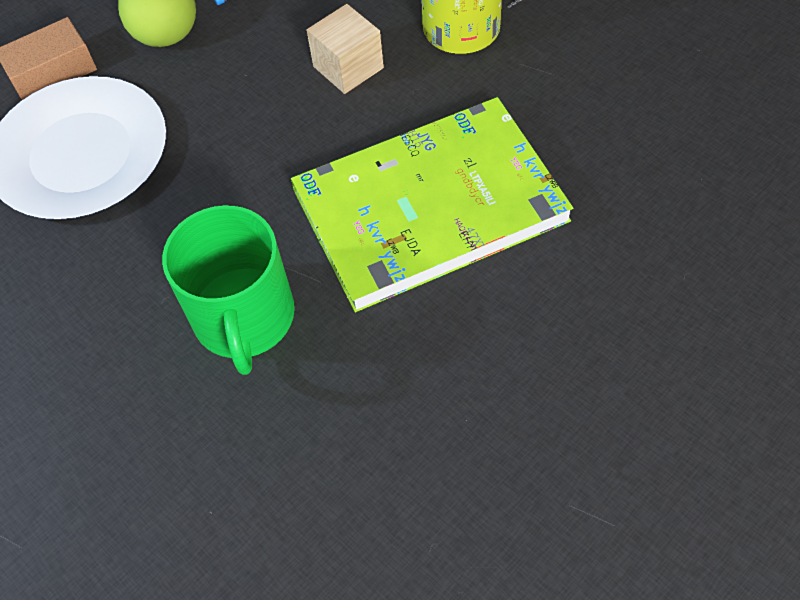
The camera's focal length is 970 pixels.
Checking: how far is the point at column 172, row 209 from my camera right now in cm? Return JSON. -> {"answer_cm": 87.8}
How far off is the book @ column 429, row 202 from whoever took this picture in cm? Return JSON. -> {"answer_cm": 84.1}
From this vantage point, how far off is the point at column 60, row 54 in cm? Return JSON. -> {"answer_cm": 93.4}
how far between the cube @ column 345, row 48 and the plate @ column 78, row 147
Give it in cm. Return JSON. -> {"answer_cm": 26.9}
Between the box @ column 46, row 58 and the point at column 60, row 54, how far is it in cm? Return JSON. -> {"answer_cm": 1.4}
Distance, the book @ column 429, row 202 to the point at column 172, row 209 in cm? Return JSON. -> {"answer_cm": 23.4}
